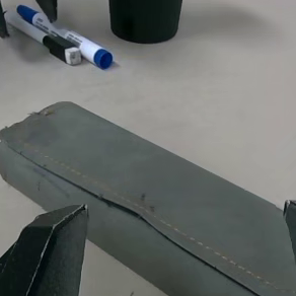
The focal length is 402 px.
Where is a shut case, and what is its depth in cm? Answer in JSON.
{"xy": [150, 218], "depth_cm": 15.6}
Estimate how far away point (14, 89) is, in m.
0.27
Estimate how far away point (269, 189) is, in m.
0.21
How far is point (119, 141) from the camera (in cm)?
19.4
